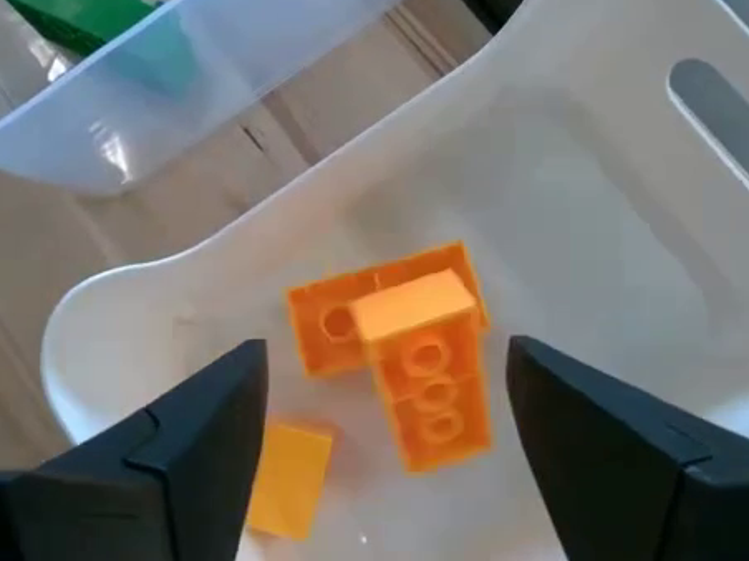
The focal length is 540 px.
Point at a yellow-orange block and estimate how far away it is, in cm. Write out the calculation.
Location: (295, 447)
Edges: (277, 535), (301, 425)
Size in pixels = sqrt((301 - 277)^2 + (535 - 425)^2) = 113 px
Real size ≈ 3.3 cm
Depth = focal length * real size / size in pixels = 540 * 3.3 / 113 = 15.8 cm
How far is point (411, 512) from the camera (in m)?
0.19
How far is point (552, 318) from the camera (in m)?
0.20
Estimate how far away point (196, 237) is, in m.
0.21
